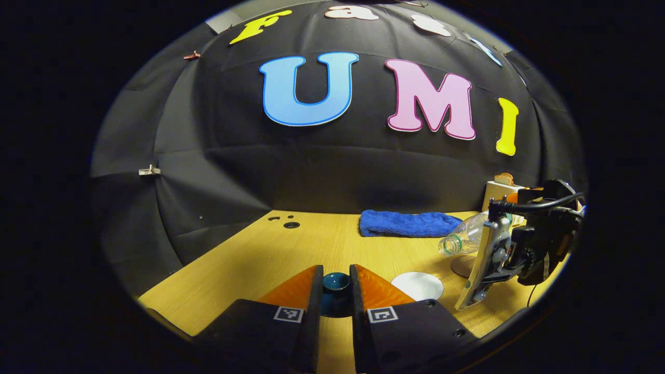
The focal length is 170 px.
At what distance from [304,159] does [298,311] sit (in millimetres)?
476

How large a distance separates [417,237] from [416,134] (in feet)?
1.113

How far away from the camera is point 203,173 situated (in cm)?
49.3

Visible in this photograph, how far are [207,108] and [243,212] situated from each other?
504 millimetres

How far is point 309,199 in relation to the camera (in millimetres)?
583

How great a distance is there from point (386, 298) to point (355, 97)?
501 millimetres

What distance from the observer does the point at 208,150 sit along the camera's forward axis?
0.480 meters

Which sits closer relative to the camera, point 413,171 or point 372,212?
point 413,171

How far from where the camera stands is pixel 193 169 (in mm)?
461

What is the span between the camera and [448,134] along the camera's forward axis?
401mm

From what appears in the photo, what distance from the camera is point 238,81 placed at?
38.0 centimetres

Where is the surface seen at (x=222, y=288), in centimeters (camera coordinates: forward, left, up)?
(18.1, 18.6, -19.0)

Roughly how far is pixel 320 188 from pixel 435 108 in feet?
1.597

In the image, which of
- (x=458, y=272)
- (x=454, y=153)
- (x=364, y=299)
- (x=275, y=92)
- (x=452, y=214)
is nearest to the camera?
(x=364, y=299)

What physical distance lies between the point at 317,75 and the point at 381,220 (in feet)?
1.758

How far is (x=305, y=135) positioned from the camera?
0.460m

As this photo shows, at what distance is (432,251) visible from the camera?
0.311 meters

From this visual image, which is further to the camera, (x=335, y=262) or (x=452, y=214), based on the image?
(x=452, y=214)

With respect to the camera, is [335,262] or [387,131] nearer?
[335,262]

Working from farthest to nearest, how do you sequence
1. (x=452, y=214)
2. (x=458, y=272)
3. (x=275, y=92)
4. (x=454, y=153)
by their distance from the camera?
(x=452, y=214)
(x=454, y=153)
(x=275, y=92)
(x=458, y=272)

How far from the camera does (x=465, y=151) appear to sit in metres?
0.413

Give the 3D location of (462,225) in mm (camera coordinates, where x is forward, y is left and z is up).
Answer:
(180, -189, -61)

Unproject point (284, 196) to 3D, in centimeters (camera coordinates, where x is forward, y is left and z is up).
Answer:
(58.7, 17.7, -3.2)
